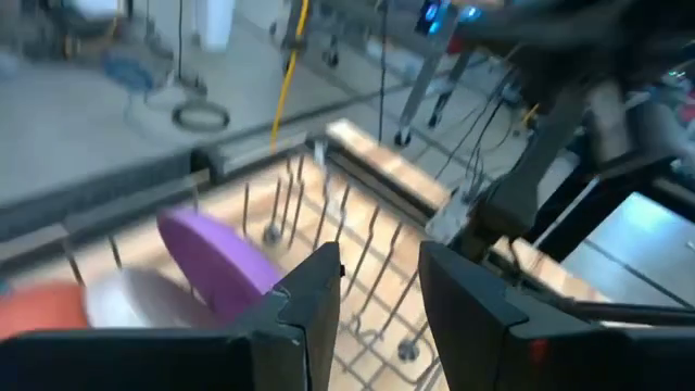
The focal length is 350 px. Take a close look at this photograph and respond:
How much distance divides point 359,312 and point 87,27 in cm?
276.9

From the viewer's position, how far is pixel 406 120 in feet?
7.743

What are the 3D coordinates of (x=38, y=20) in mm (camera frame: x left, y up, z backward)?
(2029, 1163, -2270)

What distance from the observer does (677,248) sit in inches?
96.82

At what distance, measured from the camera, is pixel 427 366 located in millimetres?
445

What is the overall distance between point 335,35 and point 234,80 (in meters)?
0.894

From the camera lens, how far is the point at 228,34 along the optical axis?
2.875m

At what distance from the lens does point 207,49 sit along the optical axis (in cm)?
275.7

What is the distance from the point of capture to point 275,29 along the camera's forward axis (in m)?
3.447

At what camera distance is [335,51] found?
329.8 cm

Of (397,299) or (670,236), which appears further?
(670,236)

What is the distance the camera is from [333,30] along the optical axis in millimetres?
2787

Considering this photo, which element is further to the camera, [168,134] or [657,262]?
[657,262]

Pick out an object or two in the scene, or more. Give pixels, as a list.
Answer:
- purple plate (212,250)

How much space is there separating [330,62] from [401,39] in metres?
1.282

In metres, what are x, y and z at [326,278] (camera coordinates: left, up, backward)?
(0.005, -0.018, -0.077)

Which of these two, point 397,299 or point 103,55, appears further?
point 103,55

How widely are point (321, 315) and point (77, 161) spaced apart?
1932 millimetres
